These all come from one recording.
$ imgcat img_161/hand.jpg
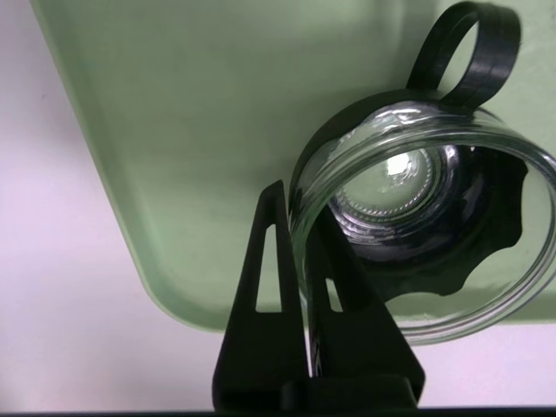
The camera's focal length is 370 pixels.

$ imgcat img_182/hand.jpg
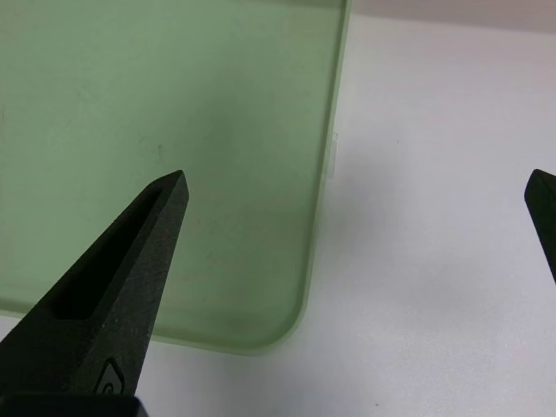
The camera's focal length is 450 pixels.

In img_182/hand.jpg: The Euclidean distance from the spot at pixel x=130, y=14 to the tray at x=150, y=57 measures four centimetres.
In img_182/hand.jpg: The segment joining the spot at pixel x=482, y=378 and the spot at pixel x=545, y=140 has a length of fifteen centimetres.
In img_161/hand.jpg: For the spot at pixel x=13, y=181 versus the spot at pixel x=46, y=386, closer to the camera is the spot at pixel x=13, y=181.
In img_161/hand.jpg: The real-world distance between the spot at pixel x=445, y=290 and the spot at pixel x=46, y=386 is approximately twenty-five centimetres.
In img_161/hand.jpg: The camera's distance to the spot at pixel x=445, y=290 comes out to seventeen centimetres.
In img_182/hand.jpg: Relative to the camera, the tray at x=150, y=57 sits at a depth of thirty-one centimetres.
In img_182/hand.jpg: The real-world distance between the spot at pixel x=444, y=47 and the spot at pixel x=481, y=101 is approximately four centimetres.
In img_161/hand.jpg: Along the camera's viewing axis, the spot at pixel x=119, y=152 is fifteen centimetres out.
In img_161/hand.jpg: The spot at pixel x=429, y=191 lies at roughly sixteen centimetres from the camera.
